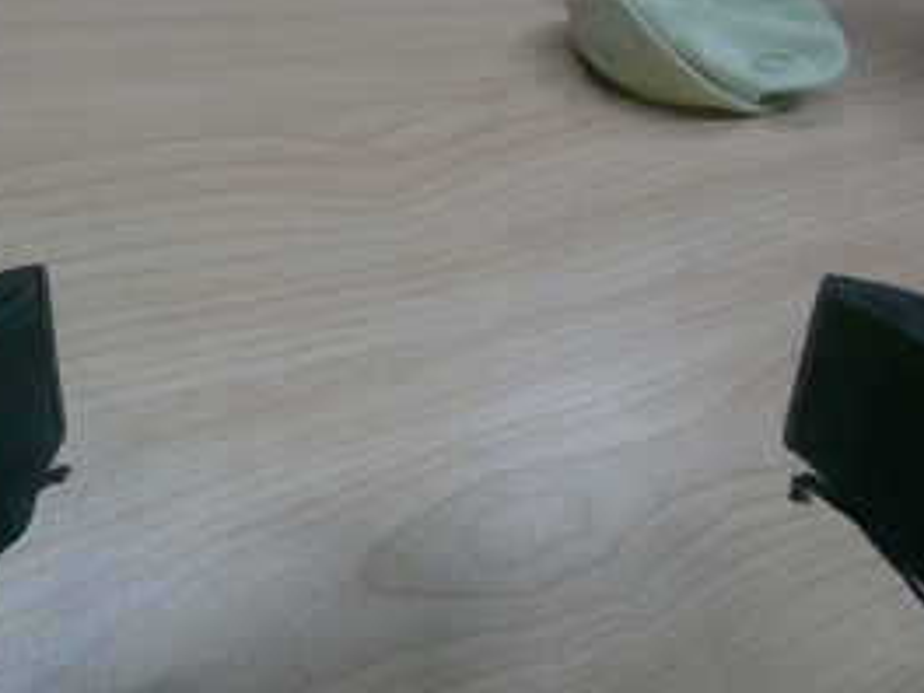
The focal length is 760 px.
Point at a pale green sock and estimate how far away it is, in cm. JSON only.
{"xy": [701, 22], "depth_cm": 27.5}
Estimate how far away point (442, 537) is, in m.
0.133
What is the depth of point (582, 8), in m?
0.251
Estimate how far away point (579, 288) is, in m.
0.184
